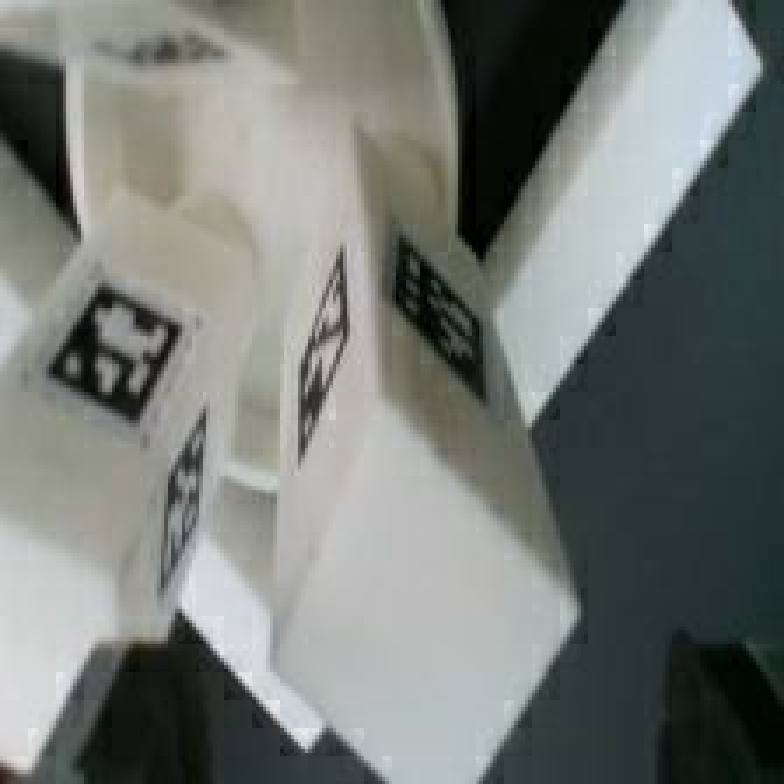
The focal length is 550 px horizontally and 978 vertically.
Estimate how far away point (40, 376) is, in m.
0.112
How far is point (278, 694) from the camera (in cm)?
18.2
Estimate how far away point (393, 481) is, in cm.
7.8
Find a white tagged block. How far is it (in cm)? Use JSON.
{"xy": [421, 586], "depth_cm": 8.2}
